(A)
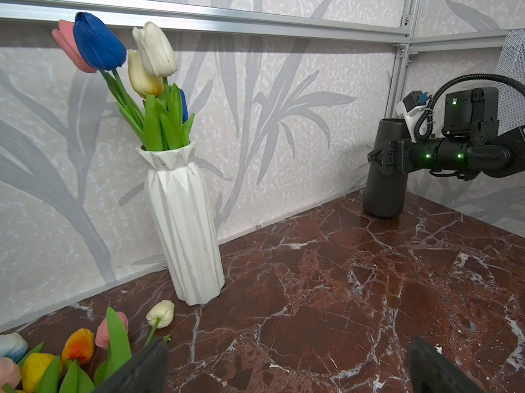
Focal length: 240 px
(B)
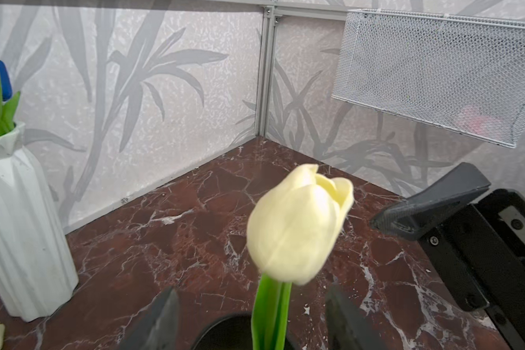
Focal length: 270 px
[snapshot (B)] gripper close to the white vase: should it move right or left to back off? right
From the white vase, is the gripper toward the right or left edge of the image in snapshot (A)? right
